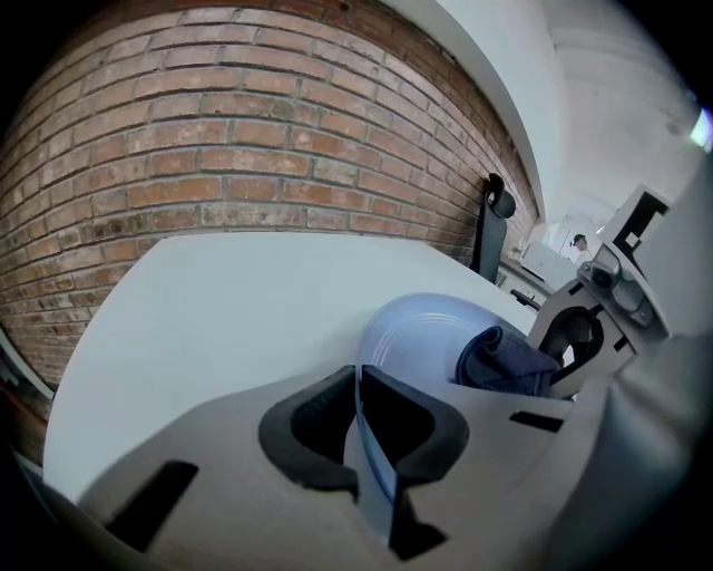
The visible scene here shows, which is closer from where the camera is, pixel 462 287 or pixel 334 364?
pixel 334 364

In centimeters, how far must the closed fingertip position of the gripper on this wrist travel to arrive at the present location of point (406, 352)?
6.3

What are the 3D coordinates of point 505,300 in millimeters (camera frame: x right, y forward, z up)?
(390, 357, -42)

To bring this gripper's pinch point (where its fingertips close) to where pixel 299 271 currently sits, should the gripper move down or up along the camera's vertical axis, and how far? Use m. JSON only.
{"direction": "up", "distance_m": 0.074}

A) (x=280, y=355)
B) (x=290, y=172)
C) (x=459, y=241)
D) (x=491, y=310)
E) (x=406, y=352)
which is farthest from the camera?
(x=459, y=241)

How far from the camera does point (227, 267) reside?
22.0 cm

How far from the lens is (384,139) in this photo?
366mm

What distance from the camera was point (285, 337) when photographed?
0.15 meters

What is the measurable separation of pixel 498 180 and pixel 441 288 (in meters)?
0.71

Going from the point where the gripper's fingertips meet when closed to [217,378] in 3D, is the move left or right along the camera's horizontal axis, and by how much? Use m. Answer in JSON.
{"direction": "left", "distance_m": 0.117}

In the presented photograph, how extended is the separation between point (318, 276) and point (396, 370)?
0.18 m

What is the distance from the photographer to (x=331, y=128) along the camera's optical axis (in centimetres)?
30.1

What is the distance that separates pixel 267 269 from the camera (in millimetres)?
242

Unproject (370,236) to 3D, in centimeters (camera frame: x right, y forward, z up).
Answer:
(4.3, 51.8, 15.1)

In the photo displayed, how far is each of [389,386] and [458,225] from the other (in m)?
0.88

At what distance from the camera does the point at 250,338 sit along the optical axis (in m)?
0.14

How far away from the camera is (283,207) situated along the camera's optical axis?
1.175ft

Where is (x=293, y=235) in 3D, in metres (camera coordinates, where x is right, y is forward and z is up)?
(-0.152, 0.382, 0.118)

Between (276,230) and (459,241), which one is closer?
(276,230)

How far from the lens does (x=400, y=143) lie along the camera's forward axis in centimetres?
38.8

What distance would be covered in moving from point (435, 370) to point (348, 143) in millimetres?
479

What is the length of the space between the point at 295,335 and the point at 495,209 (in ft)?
3.10

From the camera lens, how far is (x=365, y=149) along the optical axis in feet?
1.19

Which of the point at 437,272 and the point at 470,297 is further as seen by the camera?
the point at 437,272

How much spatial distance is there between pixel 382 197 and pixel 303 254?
0.31 meters

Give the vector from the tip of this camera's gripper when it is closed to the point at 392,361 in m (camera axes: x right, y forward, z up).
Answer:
(0.025, 0.037, -0.018)

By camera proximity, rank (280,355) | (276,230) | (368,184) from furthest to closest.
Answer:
(368,184), (276,230), (280,355)
